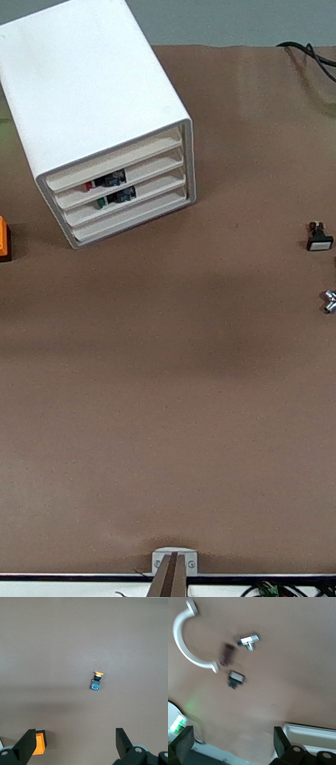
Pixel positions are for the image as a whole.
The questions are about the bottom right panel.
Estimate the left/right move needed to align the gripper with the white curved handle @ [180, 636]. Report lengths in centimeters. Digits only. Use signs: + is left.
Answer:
+16.9
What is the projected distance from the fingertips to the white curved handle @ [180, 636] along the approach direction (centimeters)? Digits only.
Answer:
24.5
